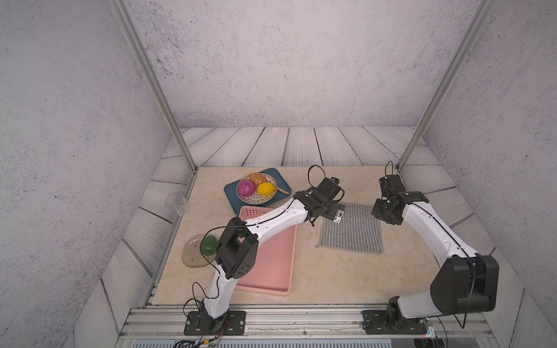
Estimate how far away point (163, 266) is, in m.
0.886
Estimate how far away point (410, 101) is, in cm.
97.8
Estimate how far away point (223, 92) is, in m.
0.950
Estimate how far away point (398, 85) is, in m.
0.924
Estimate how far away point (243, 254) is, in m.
0.490
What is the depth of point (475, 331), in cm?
72.9
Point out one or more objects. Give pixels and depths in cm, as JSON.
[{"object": "patterned ceramic plate", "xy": [256, 199], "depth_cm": 108.3}, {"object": "clear plastic cup", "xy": [177, 201], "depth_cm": 104.8}, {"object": "yellow toy lemon", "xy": [266, 188], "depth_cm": 108.0}, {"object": "brown toy fruit", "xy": [258, 179], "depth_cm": 111.0}, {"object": "teal rectangular tray", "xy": [280, 183], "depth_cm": 115.4}, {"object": "purple toy fruit", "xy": [246, 187], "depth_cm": 105.7}]
